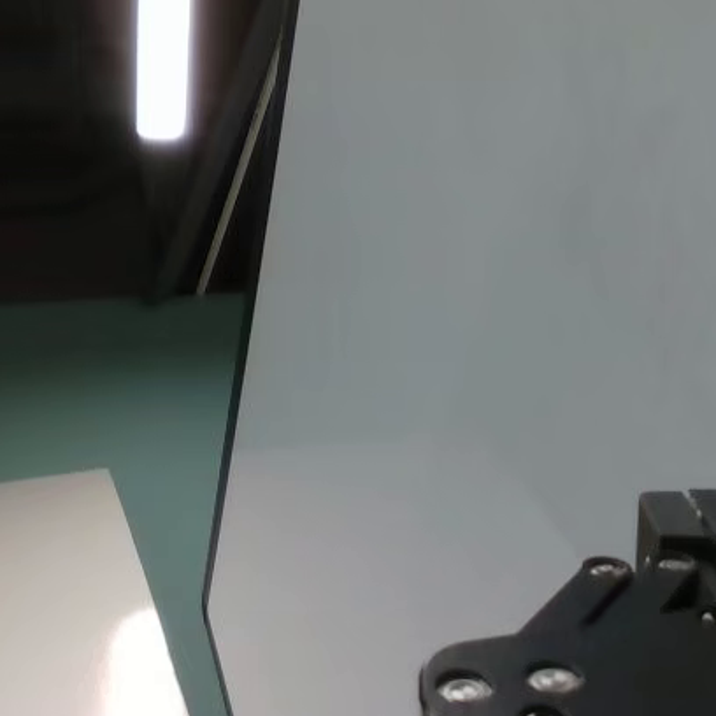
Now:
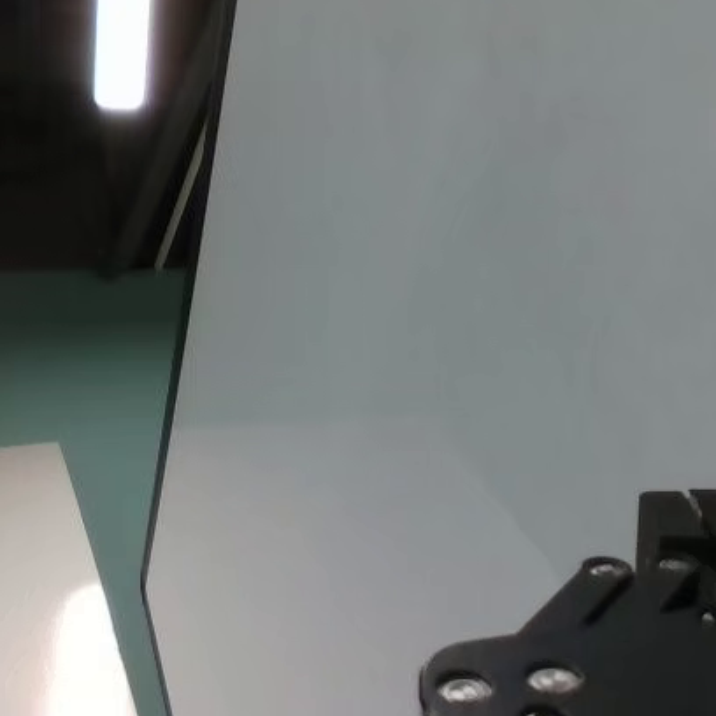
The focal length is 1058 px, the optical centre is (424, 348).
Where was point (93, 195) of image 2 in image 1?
[135, 225]
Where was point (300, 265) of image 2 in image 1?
[366, 284]
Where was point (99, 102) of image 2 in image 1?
[141, 133]
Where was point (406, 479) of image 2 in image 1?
[485, 493]
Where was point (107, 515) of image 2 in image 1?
[158, 540]
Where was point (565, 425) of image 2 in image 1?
[658, 433]
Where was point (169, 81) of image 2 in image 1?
[208, 111]
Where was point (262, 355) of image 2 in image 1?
[326, 374]
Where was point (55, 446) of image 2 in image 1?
[105, 473]
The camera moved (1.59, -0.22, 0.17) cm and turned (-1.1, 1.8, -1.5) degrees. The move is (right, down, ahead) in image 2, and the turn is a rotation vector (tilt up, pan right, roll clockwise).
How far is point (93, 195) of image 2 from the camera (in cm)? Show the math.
Same point in image 1: (135, 225)
Lens distortion: small
Without the rotation = (135, 225) rotated by (1.1, -1.8, 1.5) degrees = (102, 195)
Shift in x = 102 − 93 = 9 px, too small to triangulate
Depth by eye ≈ 238.1 cm
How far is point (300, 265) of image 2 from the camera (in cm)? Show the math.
Same point in image 1: (366, 284)
Lens distortion: small
Without the rotation = (366, 284) rotated by (1.1, -1.8, 1.5) degrees = (334, 261)
Shift in x = 334 − 300 = 34 px
Pixels from centre = 334 − 424 = -90 px
Depth = (focal length × move right − pixels from centre × move ahead) / shift = (1058 × 1.59 − (-90) × 0.17) / 34 = (1682.22 − (-15.3)) / 34 = 1697.52 / 34 = 49.9 cm
